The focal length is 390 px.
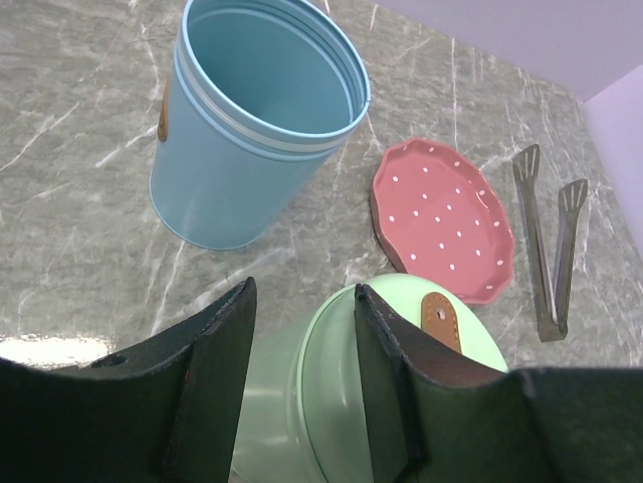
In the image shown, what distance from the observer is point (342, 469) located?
0.133m

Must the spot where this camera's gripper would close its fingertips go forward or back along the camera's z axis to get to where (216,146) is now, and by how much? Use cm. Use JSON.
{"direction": "forward", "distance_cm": 5.6}

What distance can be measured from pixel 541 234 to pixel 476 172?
0.118 m

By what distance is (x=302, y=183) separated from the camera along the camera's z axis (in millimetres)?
256

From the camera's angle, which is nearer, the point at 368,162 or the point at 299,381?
the point at 299,381

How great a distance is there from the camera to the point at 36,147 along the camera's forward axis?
0.919ft

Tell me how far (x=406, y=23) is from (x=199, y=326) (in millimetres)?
611

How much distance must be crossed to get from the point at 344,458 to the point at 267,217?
0.188 meters

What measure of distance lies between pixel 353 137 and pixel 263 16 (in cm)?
20.9

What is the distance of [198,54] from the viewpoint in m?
0.242

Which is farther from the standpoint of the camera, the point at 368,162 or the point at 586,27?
the point at 586,27

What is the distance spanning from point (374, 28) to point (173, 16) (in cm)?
27.4

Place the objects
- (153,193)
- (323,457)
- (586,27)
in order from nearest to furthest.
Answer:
(323,457) < (153,193) < (586,27)

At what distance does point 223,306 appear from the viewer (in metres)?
0.115

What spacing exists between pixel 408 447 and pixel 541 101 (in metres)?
0.787

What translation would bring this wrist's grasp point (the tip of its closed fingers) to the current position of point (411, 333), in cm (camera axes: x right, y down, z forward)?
(2.8, 0.4, -5.4)

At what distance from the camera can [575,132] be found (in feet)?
2.328

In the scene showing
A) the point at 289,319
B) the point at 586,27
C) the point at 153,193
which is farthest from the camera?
the point at 586,27

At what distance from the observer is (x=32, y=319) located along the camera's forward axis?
243 millimetres

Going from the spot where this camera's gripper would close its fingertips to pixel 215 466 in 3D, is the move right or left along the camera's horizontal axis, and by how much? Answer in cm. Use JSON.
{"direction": "left", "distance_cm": 2.0}

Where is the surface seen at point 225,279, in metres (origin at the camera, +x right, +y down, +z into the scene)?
(-0.074, 0.028, 0.309)

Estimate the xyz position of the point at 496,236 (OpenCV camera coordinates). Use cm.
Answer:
(21.1, -0.8, 46.7)

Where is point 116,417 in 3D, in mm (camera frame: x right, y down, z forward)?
(-27, 23, 51)

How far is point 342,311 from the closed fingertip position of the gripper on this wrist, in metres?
0.019

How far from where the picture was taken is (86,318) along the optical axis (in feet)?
0.841

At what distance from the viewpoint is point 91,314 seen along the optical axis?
259 mm
